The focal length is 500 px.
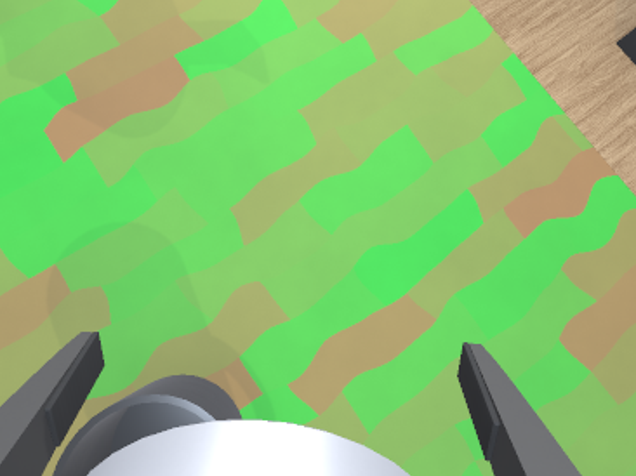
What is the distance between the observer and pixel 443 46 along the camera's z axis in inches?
13.50

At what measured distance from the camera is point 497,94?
1.120 feet

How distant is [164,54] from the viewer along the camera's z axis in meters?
0.32

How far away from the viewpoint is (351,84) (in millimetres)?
330

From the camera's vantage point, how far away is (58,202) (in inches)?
11.64

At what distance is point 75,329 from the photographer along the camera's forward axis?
0.29 metres

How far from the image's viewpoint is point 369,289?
0.31 meters
